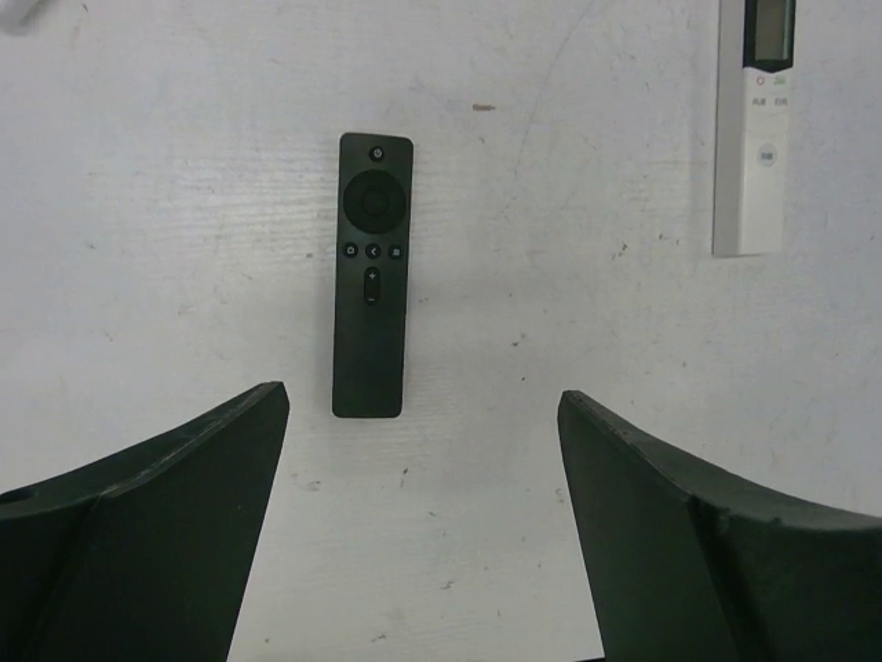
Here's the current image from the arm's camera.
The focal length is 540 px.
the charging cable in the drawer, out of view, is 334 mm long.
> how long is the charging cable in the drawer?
the charging cable is 334 mm long.
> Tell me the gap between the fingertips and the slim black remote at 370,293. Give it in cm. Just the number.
14.6
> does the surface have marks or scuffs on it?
yes, there are small marks and scuffs scattered across it.
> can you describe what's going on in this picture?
a dark, slim remote lies on a scuffed, pale surface, with two dark gripper fingers reaching in from the bottom corners. a white device with a small screen sits at the upper right, partly cut off by the edge. a bit of something whitish also pokes in at the top left corner.
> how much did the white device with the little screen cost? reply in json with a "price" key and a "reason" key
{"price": null, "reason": "can't tell what it cost from a photo"}
